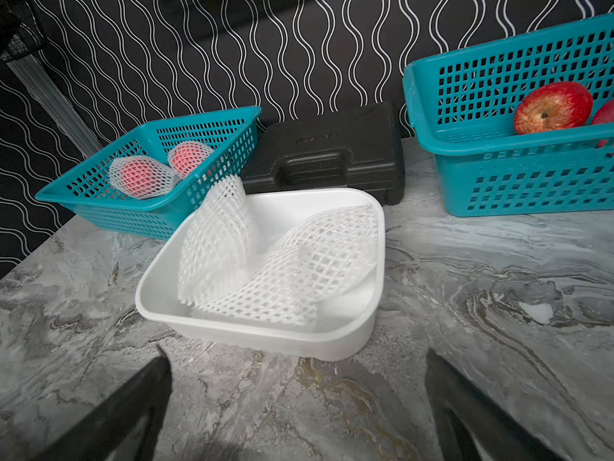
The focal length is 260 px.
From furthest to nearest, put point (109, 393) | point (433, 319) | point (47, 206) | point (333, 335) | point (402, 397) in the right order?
point (47, 206)
point (109, 393)
point (433, 319)
point (402, 397)
point (333, 335)

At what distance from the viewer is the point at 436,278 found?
0.263m

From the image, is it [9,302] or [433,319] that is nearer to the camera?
[433,319]

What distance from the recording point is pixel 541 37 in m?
0.343

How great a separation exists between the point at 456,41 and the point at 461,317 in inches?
14.80

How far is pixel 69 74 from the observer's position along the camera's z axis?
0.561 metres

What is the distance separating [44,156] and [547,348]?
91.4cm

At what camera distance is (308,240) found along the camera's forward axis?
0.829 ft

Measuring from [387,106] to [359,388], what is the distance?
368 mm

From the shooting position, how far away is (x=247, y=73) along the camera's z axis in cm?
48.1

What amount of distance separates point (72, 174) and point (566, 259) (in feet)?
2.371

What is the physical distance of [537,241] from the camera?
10.44 inches

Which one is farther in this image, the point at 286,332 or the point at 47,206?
the point at 47,206

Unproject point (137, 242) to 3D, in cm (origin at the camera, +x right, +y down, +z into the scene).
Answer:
(-29.3, 1.9, 43.7)

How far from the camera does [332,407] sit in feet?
0.679

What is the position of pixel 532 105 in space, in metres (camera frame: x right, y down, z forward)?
(0.280, -0.145, 0.325)

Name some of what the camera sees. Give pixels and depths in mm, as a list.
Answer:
- black case [325,160]: 358 mm

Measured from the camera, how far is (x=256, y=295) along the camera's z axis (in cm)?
24.5
